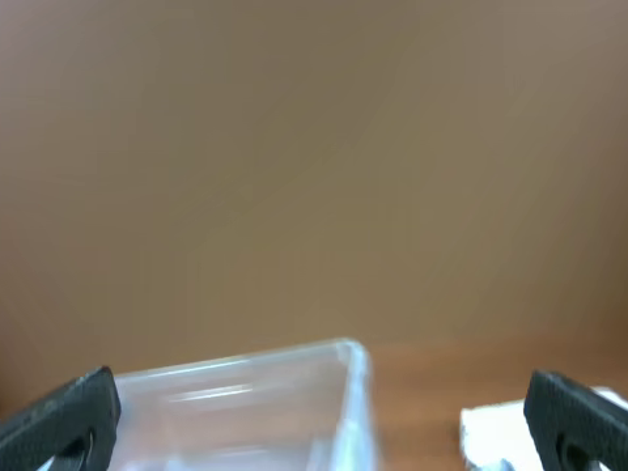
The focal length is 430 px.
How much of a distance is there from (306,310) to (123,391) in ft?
0.94

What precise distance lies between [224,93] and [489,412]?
0.53 m

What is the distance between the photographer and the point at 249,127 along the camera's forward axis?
60.8cm

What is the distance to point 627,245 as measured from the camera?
561 mm

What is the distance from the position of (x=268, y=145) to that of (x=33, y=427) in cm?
56.8

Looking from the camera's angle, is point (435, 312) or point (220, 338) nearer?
point (435, 312)

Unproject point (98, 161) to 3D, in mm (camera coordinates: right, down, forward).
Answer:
(-338, -116, 679)

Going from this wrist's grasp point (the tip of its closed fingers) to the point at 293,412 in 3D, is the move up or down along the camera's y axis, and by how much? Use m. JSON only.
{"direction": "down", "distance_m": 0.187}

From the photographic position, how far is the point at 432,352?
0.66 m

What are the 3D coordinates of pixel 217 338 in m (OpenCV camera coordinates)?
(-0.171, 0.183, 0.766)

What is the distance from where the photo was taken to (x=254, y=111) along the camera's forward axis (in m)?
0.60

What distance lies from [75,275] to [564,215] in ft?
2.64

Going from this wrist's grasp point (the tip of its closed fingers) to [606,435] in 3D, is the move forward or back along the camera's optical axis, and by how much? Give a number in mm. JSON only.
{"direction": "back", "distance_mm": 27}

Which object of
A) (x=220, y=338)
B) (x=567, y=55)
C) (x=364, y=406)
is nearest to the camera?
(x=364, y=406)

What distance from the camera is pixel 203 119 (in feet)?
2.03

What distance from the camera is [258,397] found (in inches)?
21.01

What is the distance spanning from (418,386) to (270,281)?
0.28 meters

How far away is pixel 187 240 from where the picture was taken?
27.62 inches

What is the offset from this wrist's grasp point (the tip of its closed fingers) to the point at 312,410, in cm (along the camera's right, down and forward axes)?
(-0.6, 18.1, 43.0)

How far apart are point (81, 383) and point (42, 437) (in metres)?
0.01

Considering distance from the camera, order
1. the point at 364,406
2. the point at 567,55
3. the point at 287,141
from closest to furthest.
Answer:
1. the point at 364,406
2. the point at 567,55
3. the point at 287,141

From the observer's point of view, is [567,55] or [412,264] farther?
[412,264]

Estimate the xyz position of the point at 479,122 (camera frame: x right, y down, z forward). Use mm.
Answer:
(216, -147, 542)

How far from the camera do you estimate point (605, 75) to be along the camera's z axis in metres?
0.49

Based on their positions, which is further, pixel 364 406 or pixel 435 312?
pixel 435 312

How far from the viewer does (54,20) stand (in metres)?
0.61

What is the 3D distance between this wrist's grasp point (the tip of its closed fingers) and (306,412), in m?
0.47
